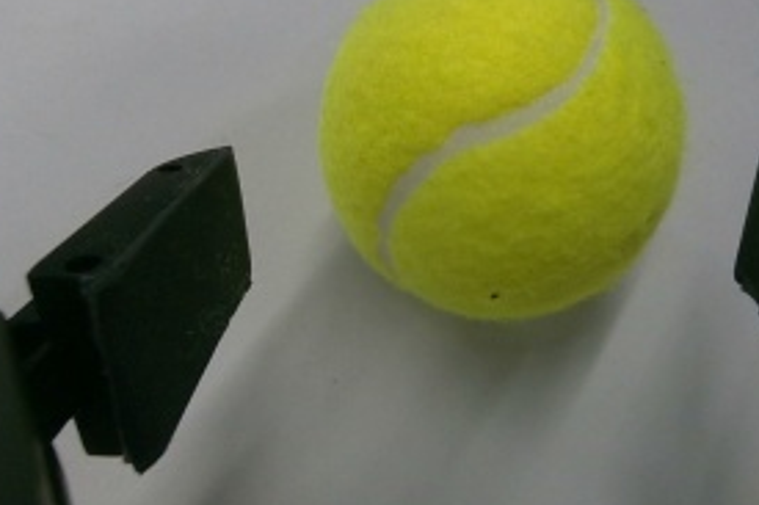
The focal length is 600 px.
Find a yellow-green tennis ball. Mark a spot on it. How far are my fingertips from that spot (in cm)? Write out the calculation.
Where the fingertips would meet: pixel (481, 206), depth ~ 10.8 cm
Yellow-green tennis ball: pixel (500, 111), depth ~ 8.4 cm
Ahead = object depth - fingertip depth = 8.4 - 10.8 = -2.4 cm
Right of the fingertips ~ 0.2 cm
Down from the fingertips ~ -1.2 cm
Total distance = sqrt(ahead**2 + right**2 + down**2) = sqrt((-2.4)**2 + 0.2**2 + (-1.2)**2) = 2.7 cm
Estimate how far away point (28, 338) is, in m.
0.066
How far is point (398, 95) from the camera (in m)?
0.087
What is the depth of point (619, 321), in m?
0.137
